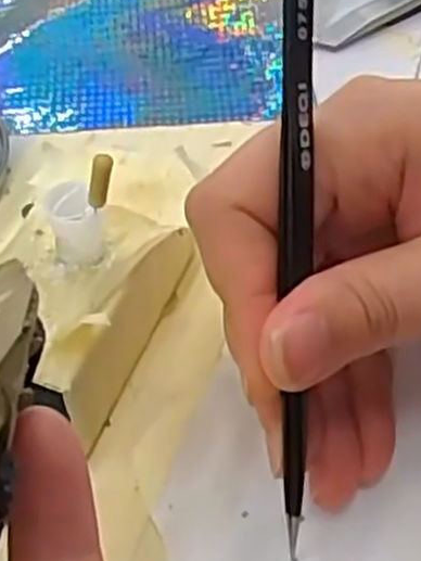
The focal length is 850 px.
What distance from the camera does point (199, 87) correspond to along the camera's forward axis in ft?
1.012

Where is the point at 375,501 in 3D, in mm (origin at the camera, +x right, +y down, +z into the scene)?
(39, 53, 201)

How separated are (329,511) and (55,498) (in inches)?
3.63

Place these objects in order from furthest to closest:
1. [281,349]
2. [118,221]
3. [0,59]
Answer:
1. [0,59]
2. [118,221]
3. [281,349]

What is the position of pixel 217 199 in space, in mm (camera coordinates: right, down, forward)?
(1, -17, 177)

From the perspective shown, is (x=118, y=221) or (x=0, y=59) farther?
(x=0, y=59)

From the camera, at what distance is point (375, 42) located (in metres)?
0.327

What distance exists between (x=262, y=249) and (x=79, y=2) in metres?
0.203

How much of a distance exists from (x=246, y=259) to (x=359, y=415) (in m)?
0.054

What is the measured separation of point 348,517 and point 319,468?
14 millimetres

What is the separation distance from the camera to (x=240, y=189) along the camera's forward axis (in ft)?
0.581

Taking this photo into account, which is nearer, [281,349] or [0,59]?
[281,349]

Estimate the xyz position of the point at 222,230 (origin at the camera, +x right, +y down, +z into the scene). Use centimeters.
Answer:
(0.3, -1.0, 17.7)

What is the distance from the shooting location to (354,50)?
0.325m

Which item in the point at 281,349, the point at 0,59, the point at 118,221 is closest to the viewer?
the point at 281,349

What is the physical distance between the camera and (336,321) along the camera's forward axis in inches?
6.70

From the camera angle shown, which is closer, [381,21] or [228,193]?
[228,193]

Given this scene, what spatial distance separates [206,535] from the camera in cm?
19.6

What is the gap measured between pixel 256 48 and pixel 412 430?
0.165 meters

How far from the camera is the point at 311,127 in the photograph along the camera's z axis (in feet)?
0.573

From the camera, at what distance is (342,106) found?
0.590ft

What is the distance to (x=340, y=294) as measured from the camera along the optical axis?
0.173 metres

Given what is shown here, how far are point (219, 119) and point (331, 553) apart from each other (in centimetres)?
16.2
